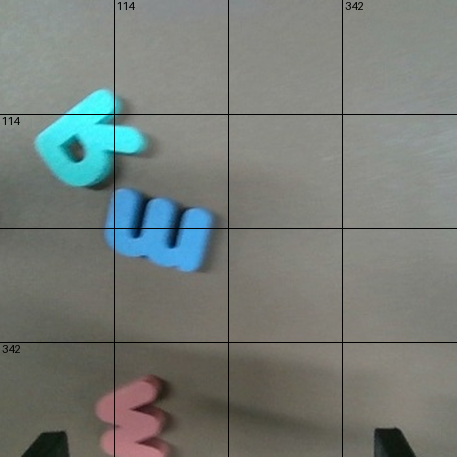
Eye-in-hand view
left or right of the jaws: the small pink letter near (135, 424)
Left
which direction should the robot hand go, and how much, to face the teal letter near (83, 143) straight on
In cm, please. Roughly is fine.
5 cm left, then 9 cm up
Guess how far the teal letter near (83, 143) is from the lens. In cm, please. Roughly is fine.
19 cm
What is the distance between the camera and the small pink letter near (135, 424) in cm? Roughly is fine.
20 cm
